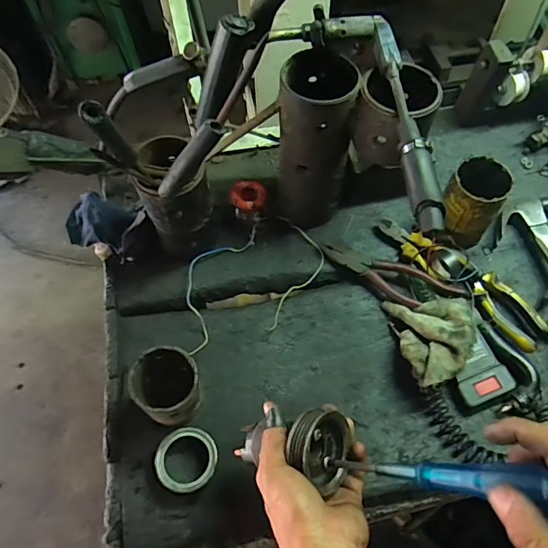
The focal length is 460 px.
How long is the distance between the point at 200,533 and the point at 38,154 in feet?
1.391

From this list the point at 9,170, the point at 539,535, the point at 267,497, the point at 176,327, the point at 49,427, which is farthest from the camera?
the point at 49,427

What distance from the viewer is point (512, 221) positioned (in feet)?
2.217

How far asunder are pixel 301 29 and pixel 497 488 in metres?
0.470

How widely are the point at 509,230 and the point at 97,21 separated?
1.874m

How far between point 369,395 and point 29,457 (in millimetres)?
1245

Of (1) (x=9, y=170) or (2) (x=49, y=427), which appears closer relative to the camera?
(1) (x=9, y=170)

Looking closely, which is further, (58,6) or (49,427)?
(58,6)

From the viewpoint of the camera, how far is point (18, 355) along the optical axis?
150.6cm

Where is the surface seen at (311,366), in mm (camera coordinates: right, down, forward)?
(49, 118, 596)

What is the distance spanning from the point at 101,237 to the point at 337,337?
1.124 feet

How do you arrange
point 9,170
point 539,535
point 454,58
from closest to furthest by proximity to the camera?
1. point 539,535
2. point 9,170
3. point 454,58

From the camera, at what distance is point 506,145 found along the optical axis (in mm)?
773

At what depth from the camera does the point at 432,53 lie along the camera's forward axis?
1.040 m

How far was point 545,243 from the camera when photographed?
64.1 centimetres

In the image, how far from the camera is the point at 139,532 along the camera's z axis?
0.508m

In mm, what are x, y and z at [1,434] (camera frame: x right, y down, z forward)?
(-763, 451, 1362)

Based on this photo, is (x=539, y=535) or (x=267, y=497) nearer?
(x=539, y=535)

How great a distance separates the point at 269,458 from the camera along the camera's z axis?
0.404m

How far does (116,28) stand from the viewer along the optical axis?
1925 mm

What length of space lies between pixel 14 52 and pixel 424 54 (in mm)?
1780

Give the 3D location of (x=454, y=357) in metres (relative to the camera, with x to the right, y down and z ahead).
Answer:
(0.215, 0.099, 0.542)

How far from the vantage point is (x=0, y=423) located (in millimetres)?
1373
